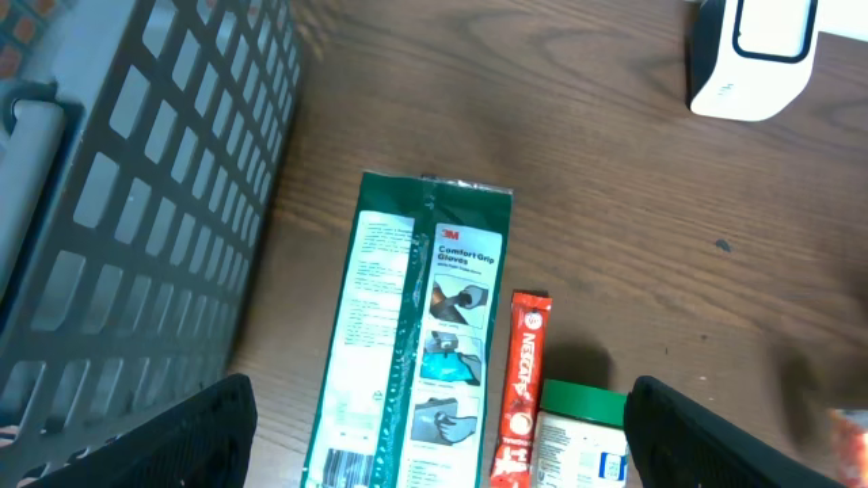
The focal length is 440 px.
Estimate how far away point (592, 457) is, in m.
0.296
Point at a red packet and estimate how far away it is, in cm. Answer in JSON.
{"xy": [532, 305], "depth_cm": 38.2}
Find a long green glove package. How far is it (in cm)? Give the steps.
Location: (396, 438)
Endpoints: (334, 329), (489, 346)
Size in pixels = √((489 − 334)² + (346 − 329)²) = 156 px
Physical size ≈ 12.9 cm
Depth = focal length × physical size / size in pixels = 440 × 12.9 / 156 = 36.4 cm
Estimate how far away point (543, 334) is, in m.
0.375
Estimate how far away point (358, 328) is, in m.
0.363
